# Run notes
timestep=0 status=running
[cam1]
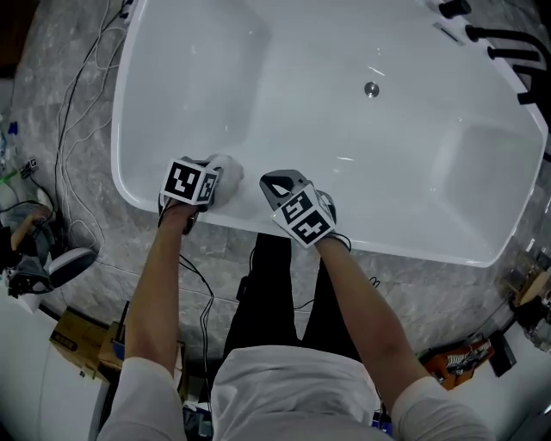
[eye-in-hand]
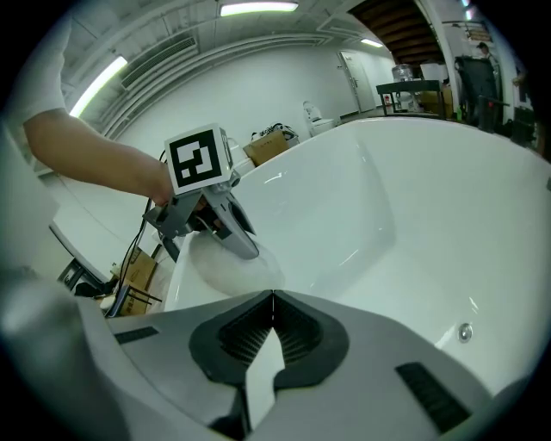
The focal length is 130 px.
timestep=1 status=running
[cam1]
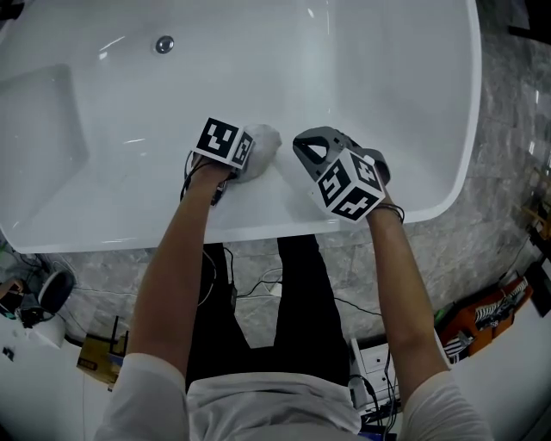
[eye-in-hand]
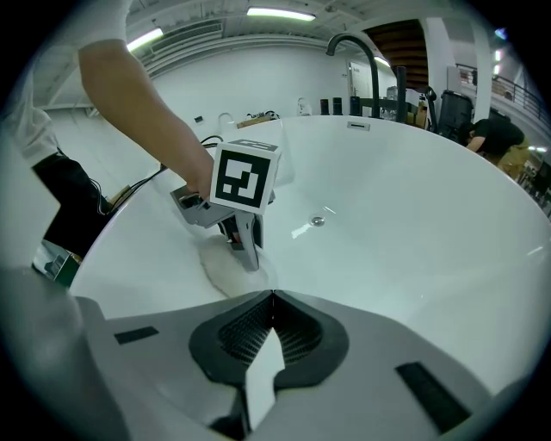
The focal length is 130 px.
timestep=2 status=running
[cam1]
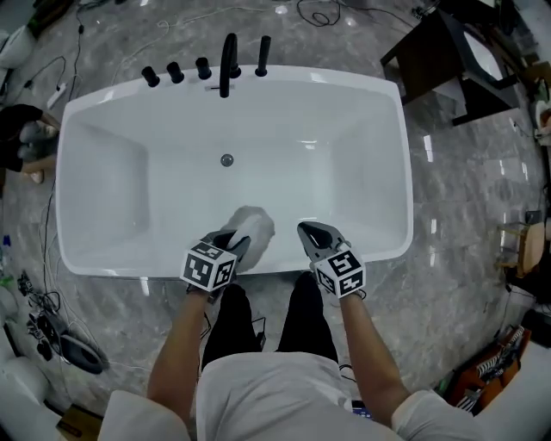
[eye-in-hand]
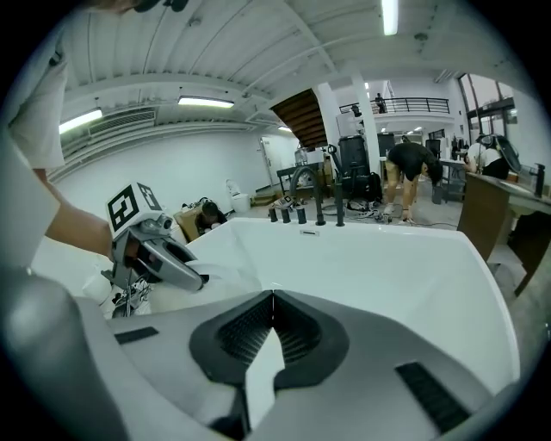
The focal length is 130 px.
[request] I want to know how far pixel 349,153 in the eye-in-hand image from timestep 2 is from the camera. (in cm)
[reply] 246.7 cm
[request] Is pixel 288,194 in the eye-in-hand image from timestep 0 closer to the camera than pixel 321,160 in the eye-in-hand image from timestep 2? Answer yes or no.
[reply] yes
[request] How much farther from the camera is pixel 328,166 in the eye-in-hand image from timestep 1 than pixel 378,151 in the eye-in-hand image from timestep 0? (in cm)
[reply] 22.7 cm
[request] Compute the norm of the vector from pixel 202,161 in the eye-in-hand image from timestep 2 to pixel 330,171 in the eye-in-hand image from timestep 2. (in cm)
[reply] 320.3 cm
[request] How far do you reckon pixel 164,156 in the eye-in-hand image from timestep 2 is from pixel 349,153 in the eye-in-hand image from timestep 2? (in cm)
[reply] 417.7 cm
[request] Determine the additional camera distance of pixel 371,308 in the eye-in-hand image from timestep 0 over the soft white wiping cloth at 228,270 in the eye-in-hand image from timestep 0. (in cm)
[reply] 14.7 cm
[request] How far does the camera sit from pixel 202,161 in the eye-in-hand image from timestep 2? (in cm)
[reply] 293.9 cm
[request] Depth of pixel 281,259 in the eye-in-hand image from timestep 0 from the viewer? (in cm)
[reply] 44.5 cm
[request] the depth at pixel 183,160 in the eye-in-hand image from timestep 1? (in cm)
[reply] 13.7 cm
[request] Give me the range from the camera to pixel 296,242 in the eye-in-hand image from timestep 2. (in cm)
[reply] 69.0 cm
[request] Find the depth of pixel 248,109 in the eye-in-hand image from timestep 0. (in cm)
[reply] 198.8 cm
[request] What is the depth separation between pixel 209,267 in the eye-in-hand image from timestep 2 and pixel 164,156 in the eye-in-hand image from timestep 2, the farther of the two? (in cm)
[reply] 200.3 cm
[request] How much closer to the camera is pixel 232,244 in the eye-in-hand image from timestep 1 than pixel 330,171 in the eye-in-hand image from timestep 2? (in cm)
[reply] 261.2 cm
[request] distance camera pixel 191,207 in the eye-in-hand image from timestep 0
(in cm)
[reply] 13.9 cm
